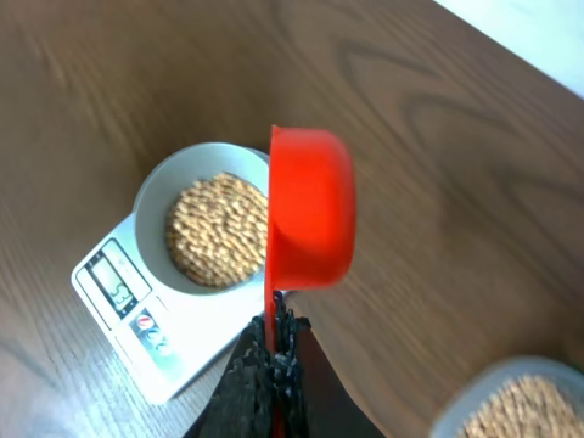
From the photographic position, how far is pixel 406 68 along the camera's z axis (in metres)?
0.402

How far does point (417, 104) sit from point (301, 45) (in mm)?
138

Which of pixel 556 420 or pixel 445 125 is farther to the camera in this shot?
pixel 445 125

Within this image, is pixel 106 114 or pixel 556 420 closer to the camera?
pixel 556 420

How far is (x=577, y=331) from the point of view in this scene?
0.325m

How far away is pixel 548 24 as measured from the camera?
349 millimetres

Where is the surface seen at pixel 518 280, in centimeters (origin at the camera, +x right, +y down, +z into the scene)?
(18.7, 5.1, 33.9)

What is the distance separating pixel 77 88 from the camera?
440mm

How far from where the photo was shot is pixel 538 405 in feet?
0.868

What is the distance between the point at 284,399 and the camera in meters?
0.067

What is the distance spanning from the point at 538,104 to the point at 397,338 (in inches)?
9.96

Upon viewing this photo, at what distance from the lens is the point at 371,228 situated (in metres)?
0.362

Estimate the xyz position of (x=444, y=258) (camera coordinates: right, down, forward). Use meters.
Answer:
(0.131, 0.034, 0.349)

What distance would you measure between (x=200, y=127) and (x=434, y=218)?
0.248m

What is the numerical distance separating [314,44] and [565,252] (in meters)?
0.305

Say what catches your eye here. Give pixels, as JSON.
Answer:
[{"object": "clear plastic tub", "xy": [523, 396]}, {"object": "scoop", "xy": [308, 208]}]

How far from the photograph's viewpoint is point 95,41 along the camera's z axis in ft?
1.495

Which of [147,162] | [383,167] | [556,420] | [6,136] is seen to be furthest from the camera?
[6,136]
